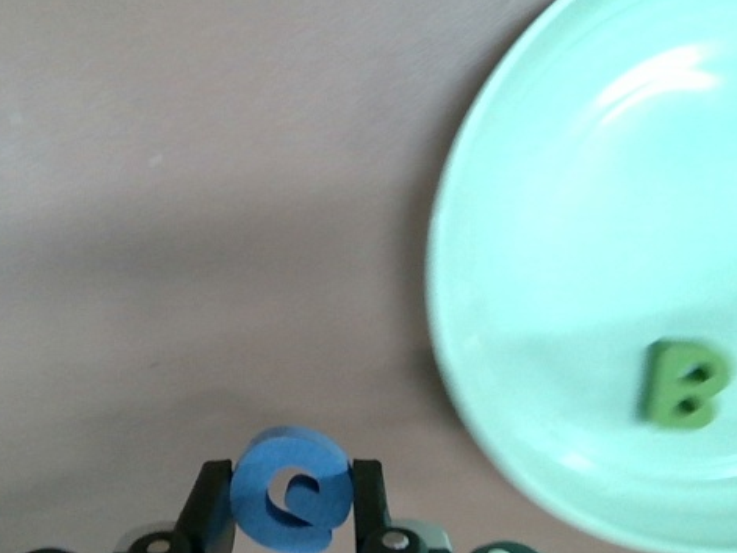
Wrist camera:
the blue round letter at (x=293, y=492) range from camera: 14.9 cm
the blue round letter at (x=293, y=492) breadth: 3.0 cm
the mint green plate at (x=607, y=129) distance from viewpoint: 19.4 cm
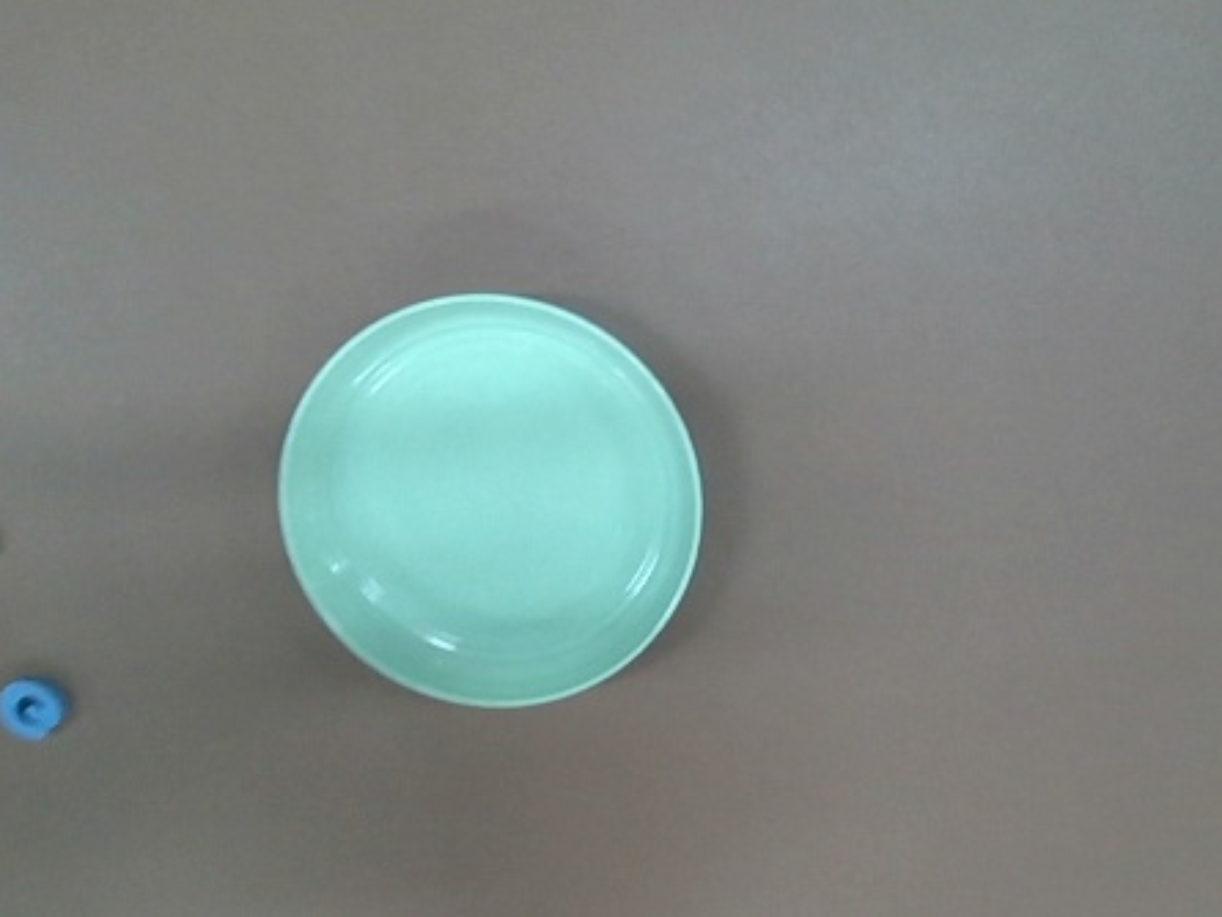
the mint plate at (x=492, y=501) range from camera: 52.1 cm
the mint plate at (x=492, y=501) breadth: 20.0 cm
